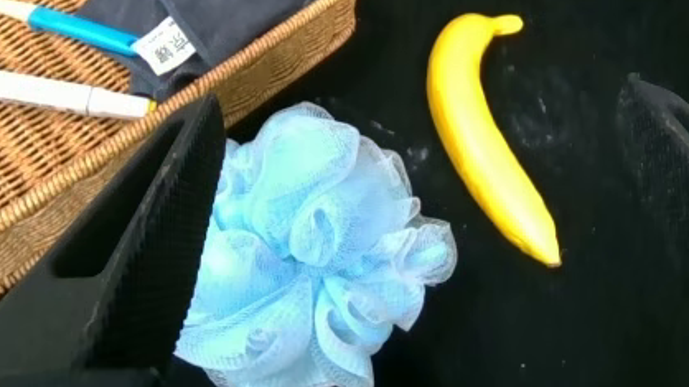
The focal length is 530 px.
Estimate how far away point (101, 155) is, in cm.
26.0
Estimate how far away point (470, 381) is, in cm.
30.3
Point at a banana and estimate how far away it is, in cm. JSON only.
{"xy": [498, 183], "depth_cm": 33.0}
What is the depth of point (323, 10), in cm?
32.0
